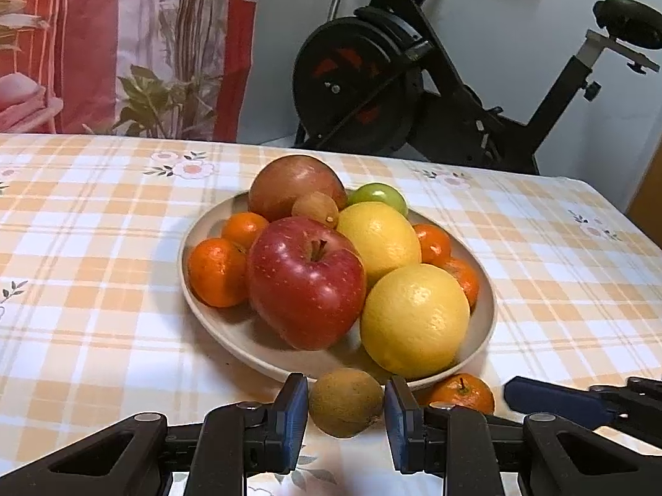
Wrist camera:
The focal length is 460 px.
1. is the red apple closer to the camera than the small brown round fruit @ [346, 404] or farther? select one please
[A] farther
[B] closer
[A] farther
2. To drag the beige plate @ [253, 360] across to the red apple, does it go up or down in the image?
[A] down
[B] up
[B] up
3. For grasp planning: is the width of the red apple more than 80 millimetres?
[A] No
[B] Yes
[A] No
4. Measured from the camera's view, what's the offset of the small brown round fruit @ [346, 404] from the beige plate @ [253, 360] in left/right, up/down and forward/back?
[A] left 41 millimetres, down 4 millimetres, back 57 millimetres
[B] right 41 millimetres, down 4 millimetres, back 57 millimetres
[B] right 41 millimetres, down 4 millimetres, back 57 millimetres
